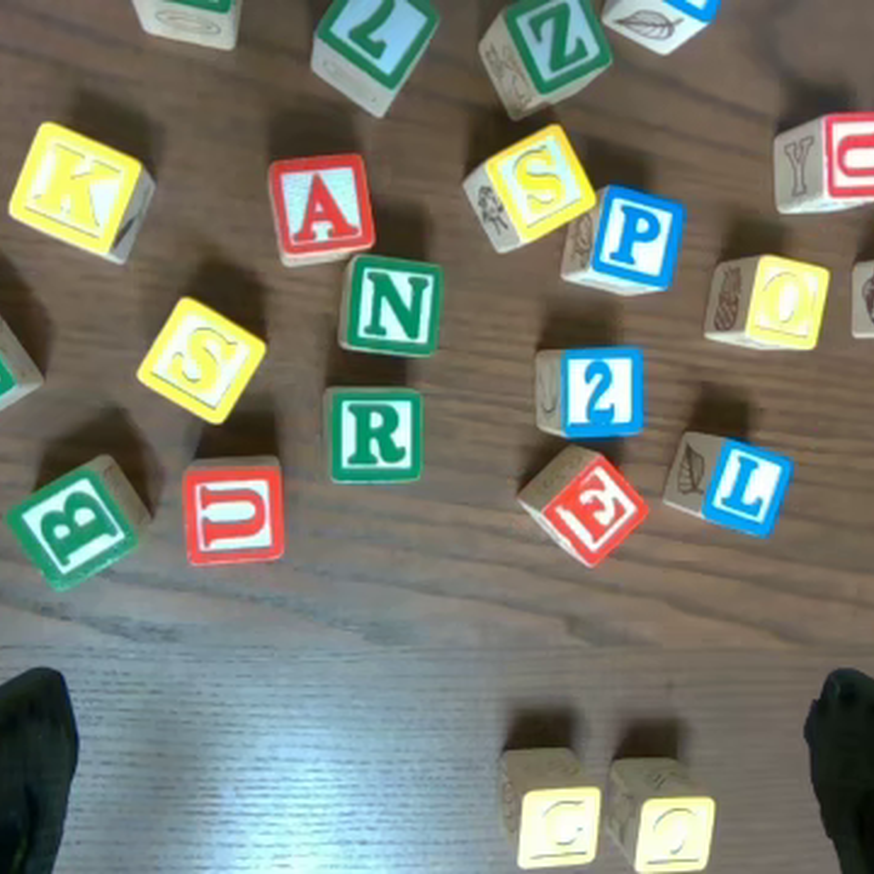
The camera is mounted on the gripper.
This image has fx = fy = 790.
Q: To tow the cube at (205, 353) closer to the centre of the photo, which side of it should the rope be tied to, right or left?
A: Right.
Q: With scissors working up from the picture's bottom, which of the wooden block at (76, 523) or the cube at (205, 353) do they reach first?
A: The wooden block.
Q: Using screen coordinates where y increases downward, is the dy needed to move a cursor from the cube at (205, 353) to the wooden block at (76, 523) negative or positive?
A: Positive.
